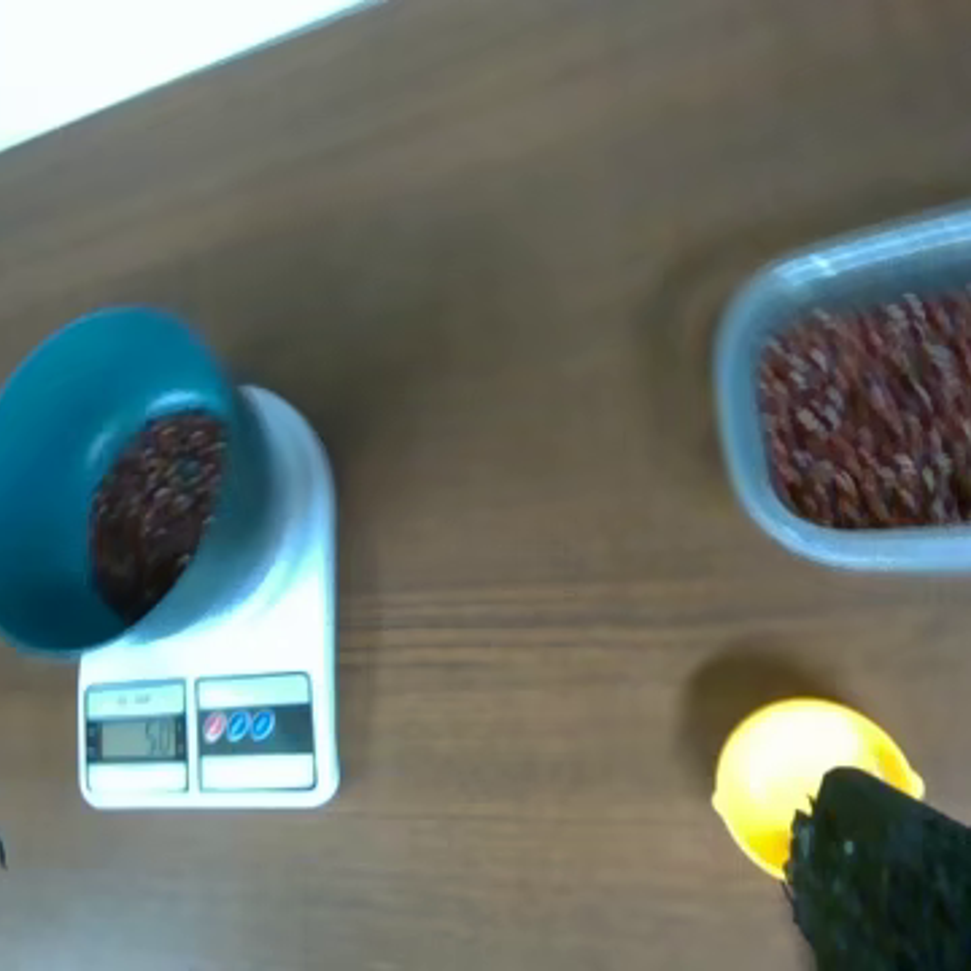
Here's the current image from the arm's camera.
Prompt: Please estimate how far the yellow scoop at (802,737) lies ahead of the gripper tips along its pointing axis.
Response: 17.8 cm.

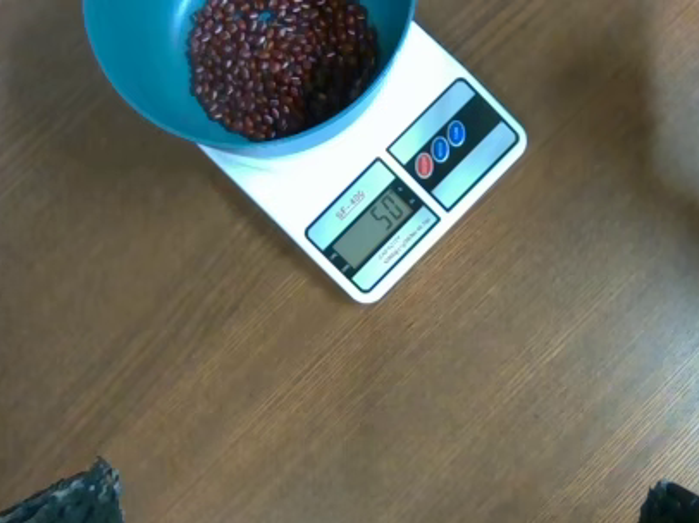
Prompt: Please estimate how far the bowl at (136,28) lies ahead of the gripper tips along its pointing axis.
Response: 27.1 cm.

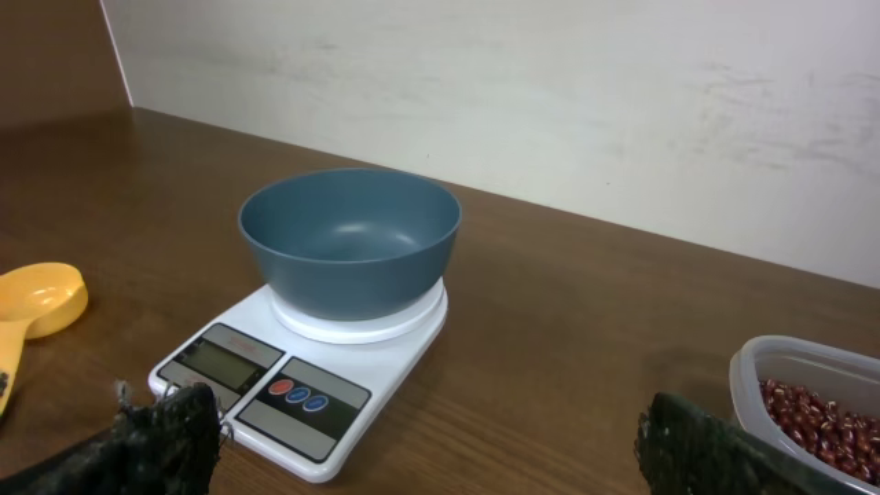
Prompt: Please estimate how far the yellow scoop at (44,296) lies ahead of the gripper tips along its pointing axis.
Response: 23.8 cm.

